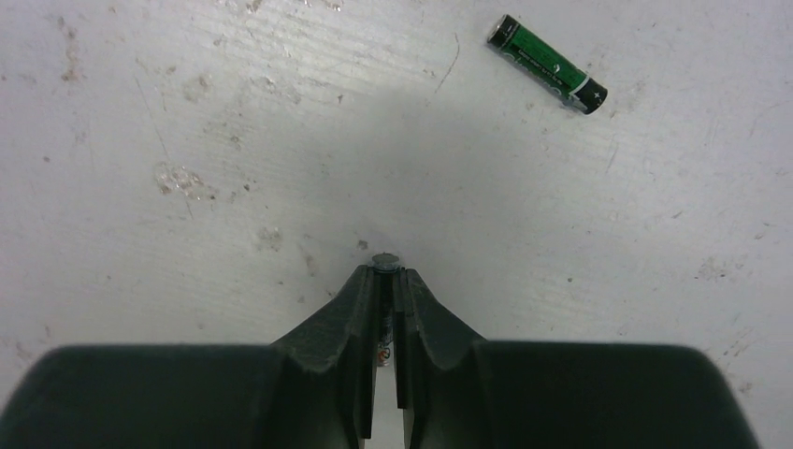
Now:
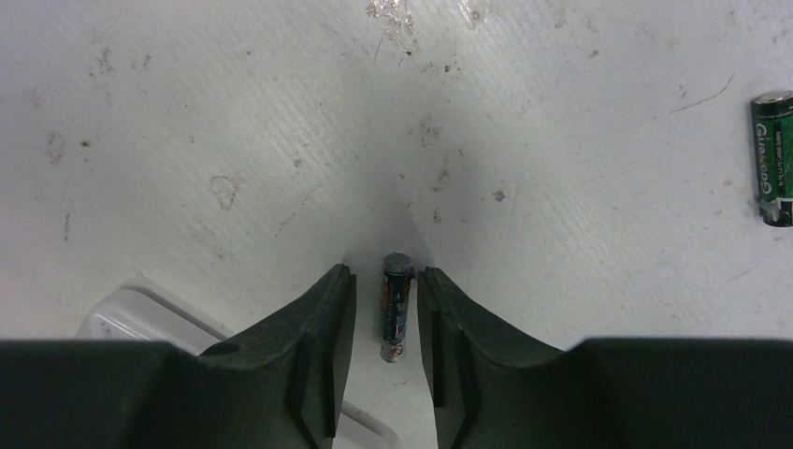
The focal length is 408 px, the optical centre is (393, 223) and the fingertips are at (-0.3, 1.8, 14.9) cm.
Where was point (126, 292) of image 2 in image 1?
out of view
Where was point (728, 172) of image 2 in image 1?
[522, 98]
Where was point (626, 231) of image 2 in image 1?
[483, 196]
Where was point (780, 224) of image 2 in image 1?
[594, 107]
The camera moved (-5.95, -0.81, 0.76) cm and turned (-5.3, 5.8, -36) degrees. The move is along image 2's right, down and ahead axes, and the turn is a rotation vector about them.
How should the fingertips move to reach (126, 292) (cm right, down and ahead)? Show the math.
In image 1: out of view, so can't triangulate
Depth by eye ≈ 15.1 cm
Right of the camera = (x - centre x) * depth / focal length = (126 - 393) * 15.1 / 408 = -9.9 cm
Down from the camera = (y - centre y) * depth / focal length = (292 - 223) * 15.1 / 408 = 2.6 cm
From the fingertips = (right, down, depth) - fingertips = (-9.9, 2.6, 15.1) - (-0.3, 1.8, 14.9) = (-9.6, 0.8, 0.2) cm
Between the fingers? no
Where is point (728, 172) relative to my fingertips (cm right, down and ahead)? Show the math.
In image 1: (522, 98)
Lens distortion: small
Corrected for the turn = (522, 98) rotated by (5.3, -5.8, 36) degrees = (542, 151)
Parallax in x = 542 - 728 = -186 px
Pixels from centre = 542 - 393 = 149 px
Depth = (focal length * move right - pixels from centre * move ahead) / parallax = (408 * (-5.95) - 149 * 0.76) / (-186) = (-2427.6 - 113.24) / (-186) = -2540.84 / (-186) = 13.7 cm
Right of the camera ≈ 11.4 cm
Down from the camera ≈ -1.7 cm
From the fingertips = (right, down, depth) - fingertips = (11.4, -1.7, 13.7) - (-0.3, 1.8, 14.9) = (11.7, -3.5, -1.2) cm
Between the fingers? no
